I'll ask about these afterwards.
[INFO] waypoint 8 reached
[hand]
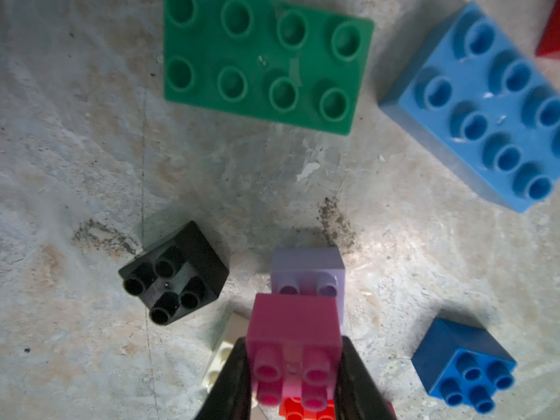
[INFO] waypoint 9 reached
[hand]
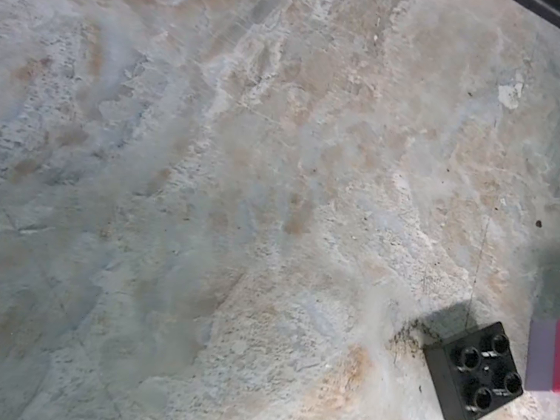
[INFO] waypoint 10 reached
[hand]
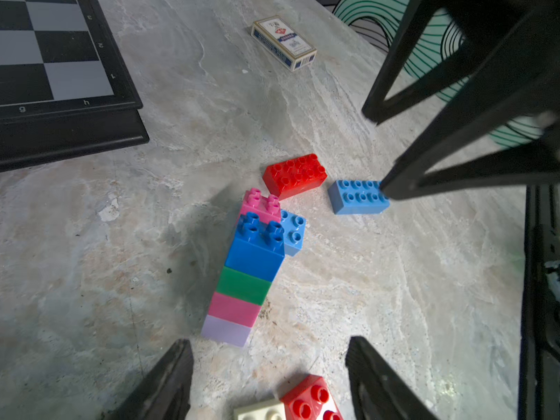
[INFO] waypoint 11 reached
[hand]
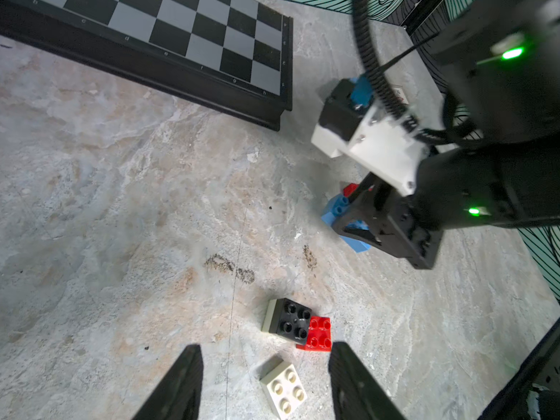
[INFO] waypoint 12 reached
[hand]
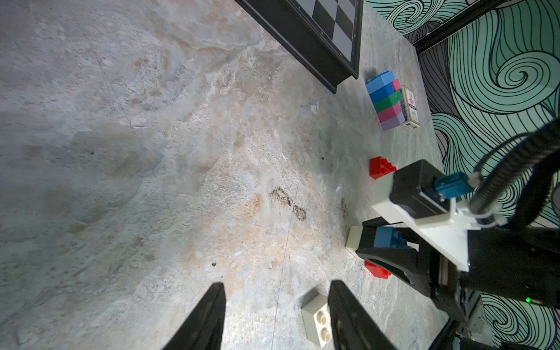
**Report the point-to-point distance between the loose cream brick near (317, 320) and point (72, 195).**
Approximately 0.223 metres.

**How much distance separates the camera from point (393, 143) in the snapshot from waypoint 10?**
Close to 0.366 metres.

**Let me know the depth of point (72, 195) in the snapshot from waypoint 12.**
The depth is 0.125 metres.

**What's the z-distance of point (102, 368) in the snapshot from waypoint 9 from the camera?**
About 0.187 metres.

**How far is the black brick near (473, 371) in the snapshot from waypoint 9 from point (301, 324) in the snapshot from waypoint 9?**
Estimated: 0.072 metres.

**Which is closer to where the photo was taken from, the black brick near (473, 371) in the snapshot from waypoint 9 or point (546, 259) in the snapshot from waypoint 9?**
The black brick near (473, 371) in the snapshot from waypoint 9, by the look of it.

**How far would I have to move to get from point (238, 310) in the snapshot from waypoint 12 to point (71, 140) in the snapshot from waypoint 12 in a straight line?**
Looks like 0.172 metres.

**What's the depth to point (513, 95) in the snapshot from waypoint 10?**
About 0.078 metres from the camera.

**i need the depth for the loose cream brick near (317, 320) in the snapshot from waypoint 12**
The loose cream brick near (317, 320) in the snapshot from waypoint 12 sits about 0.196 metres away.

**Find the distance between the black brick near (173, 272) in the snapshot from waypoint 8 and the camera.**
0.096 metres, roughly.

